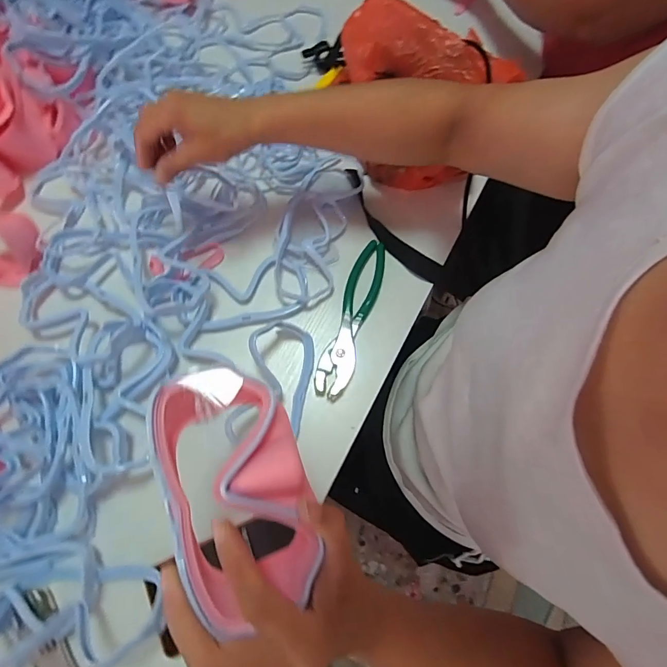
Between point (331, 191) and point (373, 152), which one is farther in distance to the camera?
point (331, 191)

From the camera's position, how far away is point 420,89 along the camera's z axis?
0.360 meters

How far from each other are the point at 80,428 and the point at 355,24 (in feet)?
1.782

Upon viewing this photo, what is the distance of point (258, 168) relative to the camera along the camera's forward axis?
520 millimetres

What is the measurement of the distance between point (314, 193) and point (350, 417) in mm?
324

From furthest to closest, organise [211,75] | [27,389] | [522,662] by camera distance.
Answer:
[211,75]
[27,389]
[522,662]

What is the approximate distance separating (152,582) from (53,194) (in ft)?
1.588

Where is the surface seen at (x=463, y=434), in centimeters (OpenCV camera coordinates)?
(10.2, 7.9, 30.6)

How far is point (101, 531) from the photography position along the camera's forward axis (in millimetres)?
402

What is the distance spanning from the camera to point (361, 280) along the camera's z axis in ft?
1.576

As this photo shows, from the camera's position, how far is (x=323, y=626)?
0.700 ft

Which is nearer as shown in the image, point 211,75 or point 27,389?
point 27,389

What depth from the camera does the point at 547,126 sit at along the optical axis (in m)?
0.286

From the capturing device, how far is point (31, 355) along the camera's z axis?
0.402 metres

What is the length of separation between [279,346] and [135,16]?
0.519 meters

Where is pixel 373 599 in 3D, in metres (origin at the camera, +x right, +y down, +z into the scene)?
(0.027, 0.178, 0.261)

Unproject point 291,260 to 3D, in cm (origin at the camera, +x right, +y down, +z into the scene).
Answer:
(-5.2, -8.9, 47.5)

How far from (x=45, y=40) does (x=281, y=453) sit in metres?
0.595

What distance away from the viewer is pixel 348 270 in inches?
18.76

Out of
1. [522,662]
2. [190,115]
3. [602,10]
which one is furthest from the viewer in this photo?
[602,10]

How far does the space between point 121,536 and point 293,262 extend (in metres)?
0.349

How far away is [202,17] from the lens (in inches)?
23.42

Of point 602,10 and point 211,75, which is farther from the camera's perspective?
point 211,75
